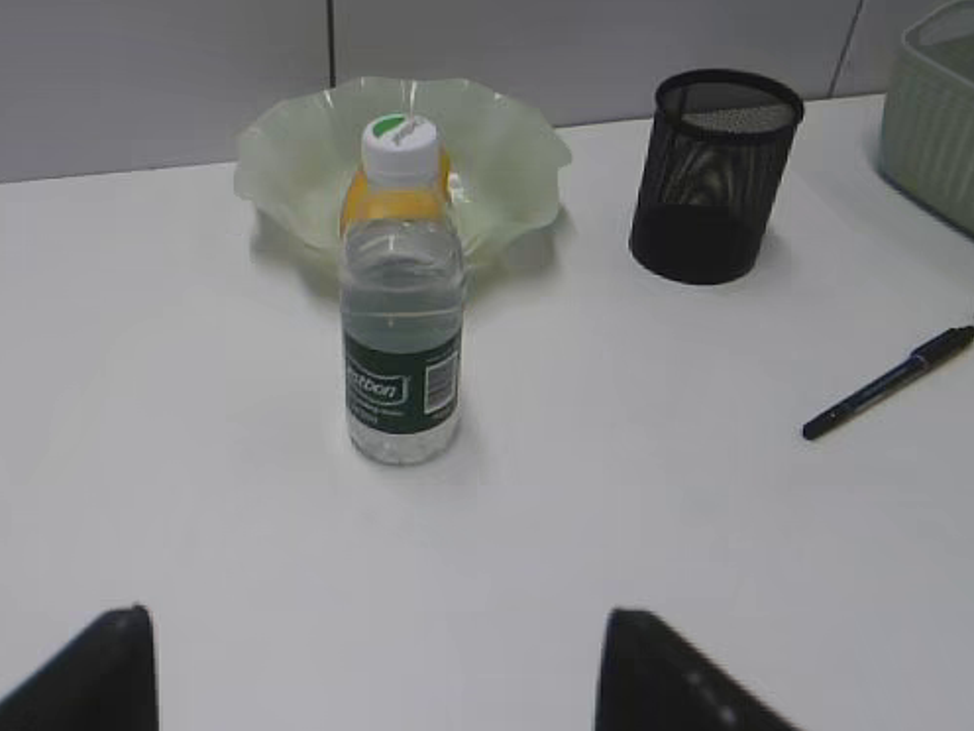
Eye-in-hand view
Question: If the plate at 295,160 were pushed a little toward the right edge of the frame, would it get farther from the centre?
1: yes
2: no
Answer: 2

Question: The plate at 295,160 gets reached by a sideways scan starting at the image centre if the scan goes which way, left or right?
1: right
2: left
Answer: 2

